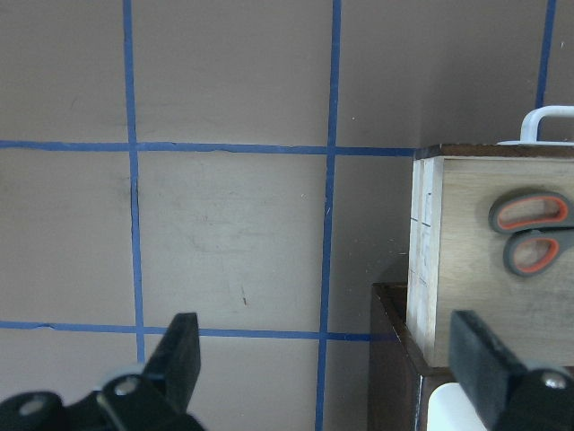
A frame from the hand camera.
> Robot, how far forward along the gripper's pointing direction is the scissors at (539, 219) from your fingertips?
Approx. 23.6 centimetres.
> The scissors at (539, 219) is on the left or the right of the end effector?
Right, judging by the image.
